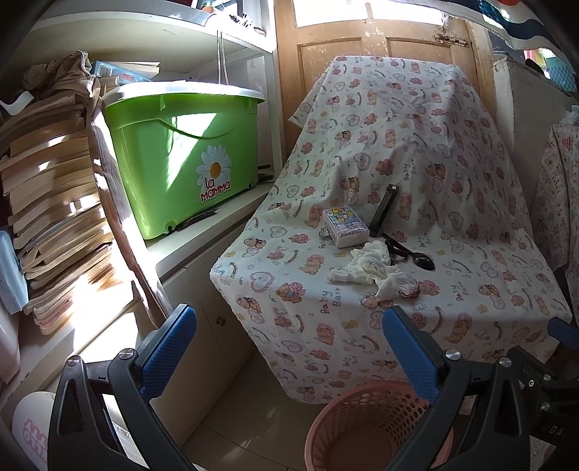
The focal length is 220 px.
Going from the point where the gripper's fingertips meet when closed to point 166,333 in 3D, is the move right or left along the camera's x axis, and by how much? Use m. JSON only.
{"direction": "left", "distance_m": 0.052}

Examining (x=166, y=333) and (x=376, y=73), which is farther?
(x=376, y=73)

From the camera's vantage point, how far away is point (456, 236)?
0.315 m

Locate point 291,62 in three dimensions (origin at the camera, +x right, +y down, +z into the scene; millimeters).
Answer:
(11, -646, 611)

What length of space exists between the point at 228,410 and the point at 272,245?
0.477 metres

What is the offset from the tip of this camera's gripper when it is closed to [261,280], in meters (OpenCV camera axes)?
(-0.033, 0.014, 0.146)

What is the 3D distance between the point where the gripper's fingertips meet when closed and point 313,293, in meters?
0.123

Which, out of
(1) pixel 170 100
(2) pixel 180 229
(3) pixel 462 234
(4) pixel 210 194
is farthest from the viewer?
(4) pixel 210 194

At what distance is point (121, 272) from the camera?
0.830 feet

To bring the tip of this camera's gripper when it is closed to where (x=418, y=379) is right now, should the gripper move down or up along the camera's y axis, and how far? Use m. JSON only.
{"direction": "down", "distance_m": 0.018}

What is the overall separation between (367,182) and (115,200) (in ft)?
1.326

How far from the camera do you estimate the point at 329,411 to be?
11.24 inches

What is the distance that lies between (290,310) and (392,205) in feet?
0.826

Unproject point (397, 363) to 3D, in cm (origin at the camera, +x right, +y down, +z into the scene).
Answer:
(15.3, 17.0, 25.2)

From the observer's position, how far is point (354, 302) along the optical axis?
0.750 feet

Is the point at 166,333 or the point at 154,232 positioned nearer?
the point at 166,333

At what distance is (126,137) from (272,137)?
430 mm

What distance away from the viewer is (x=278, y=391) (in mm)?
507

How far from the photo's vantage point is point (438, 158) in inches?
12.24

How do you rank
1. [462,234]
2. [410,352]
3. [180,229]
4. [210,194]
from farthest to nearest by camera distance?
[210,194]
[180,229]
[462,234]
[410,352]

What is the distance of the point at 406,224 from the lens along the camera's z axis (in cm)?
35.1

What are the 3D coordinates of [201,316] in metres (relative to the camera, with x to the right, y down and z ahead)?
(-0.172, 0.147, 0.398)

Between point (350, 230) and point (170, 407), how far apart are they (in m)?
0.493

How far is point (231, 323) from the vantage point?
49.7 cm

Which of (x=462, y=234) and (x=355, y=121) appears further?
(x=355, y=121)

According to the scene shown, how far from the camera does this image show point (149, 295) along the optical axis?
270mm

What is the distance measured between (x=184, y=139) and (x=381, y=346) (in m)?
0.455
